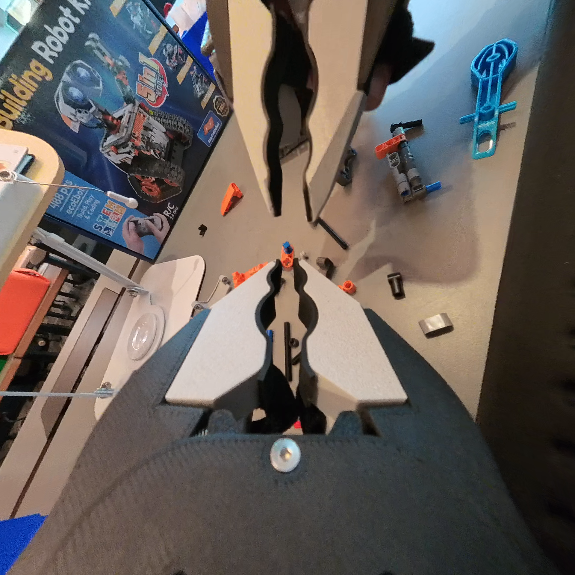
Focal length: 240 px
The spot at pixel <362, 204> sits 21 cm from the camera.
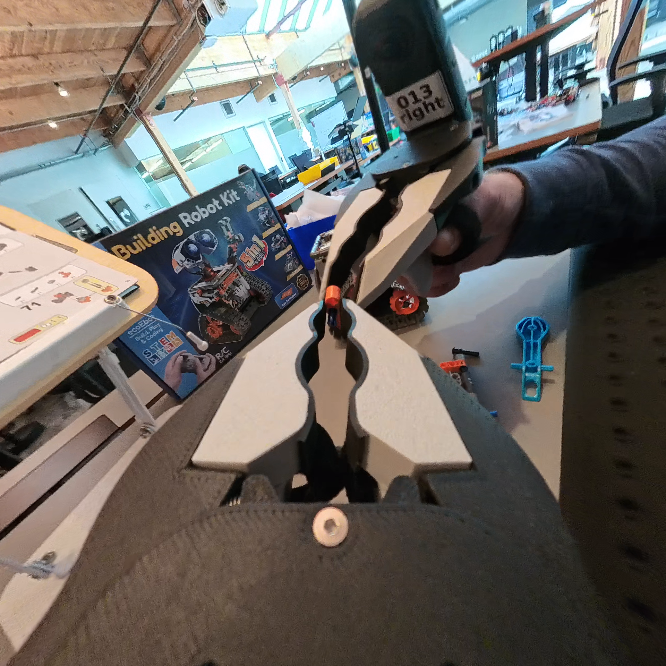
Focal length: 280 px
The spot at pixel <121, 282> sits 29 cm from the camera.
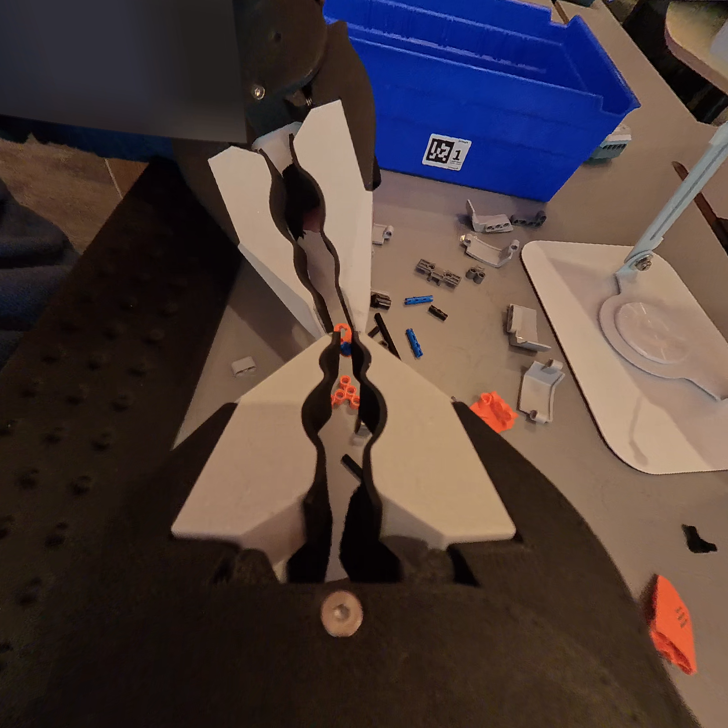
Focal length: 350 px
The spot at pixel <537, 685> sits 4 cm from the camera.
